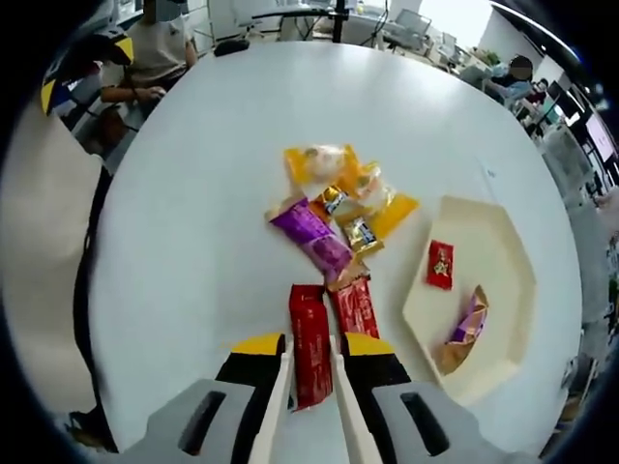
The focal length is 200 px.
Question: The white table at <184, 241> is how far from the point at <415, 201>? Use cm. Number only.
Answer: 21.5

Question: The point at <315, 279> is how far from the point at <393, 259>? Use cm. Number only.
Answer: 7.0

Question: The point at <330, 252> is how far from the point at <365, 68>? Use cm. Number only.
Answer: 41.7

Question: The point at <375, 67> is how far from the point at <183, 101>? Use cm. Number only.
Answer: 40.3

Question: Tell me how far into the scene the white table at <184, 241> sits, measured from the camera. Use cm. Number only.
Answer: 16.5

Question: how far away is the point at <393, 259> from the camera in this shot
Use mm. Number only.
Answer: 168

